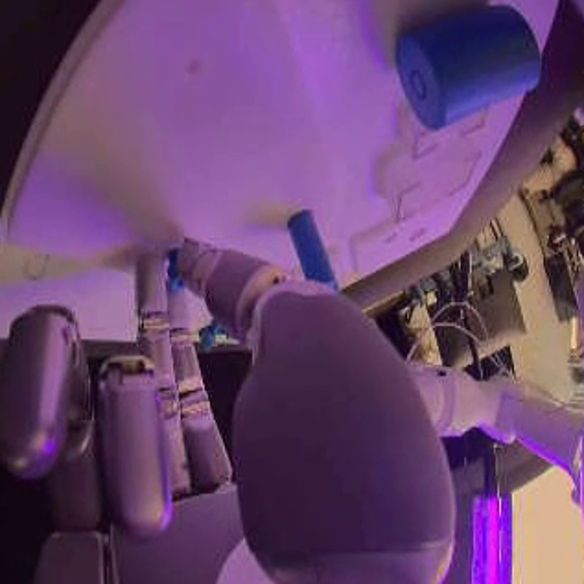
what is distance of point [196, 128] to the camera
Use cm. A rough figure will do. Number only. 9
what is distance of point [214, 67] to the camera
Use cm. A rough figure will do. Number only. 7
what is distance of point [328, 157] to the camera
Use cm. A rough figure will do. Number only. 13
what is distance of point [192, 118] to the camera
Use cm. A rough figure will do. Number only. 8
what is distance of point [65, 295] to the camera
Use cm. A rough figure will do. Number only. 11
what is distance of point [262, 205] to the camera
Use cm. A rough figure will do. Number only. 14
